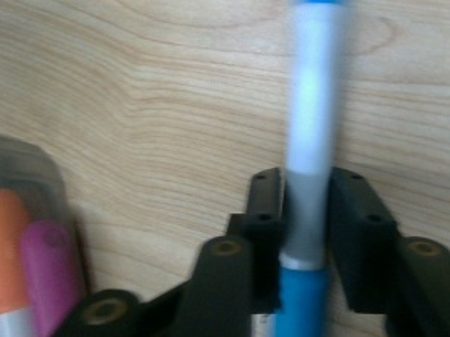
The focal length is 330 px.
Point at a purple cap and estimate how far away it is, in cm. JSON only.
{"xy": [49, 255], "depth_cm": 12.3}
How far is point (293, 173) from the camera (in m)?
0.092
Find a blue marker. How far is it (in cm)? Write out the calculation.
Pixel: (319, 23)
Edge pixels: (286, 181), (326, 184)
Size in pixels = sqrt((326 - 286)^2 + (184 - 181)^2) = 40 px
True size ≈ 1.1 cm
Depth = focal length * true size / size in pixels = 330 * 1.1 / 40 = 9.1 cm
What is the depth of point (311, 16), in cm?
9.0
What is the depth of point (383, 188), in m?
0.107
